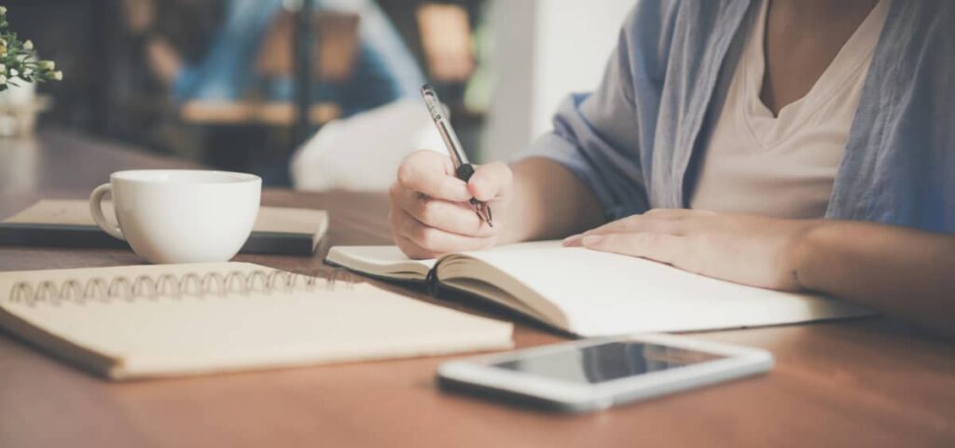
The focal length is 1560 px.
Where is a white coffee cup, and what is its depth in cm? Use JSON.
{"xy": [180, 211], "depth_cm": 84.7}
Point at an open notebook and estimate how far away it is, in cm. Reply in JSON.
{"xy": [598, 291], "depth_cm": 75.7}
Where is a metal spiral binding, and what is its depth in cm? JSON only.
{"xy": [173, 286], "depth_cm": 74.7}
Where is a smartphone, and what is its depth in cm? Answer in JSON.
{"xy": [603, 372], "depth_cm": 63.9}
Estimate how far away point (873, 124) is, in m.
0.957
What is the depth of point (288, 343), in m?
0.655
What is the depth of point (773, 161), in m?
1.066
